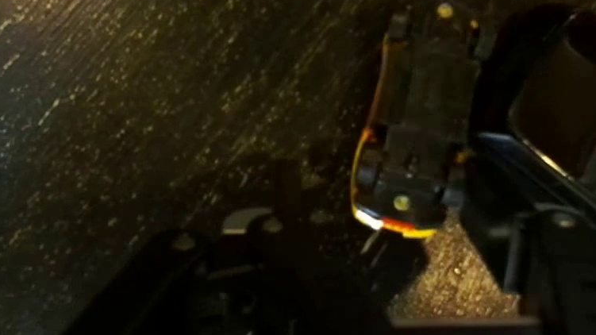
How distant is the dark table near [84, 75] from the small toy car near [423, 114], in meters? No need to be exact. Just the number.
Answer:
0.10
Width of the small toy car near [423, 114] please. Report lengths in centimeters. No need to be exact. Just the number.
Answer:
3
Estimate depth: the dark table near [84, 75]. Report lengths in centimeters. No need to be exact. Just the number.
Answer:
17
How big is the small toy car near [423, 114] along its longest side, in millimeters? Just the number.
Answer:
71
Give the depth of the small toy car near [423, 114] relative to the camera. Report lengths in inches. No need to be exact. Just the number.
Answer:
7
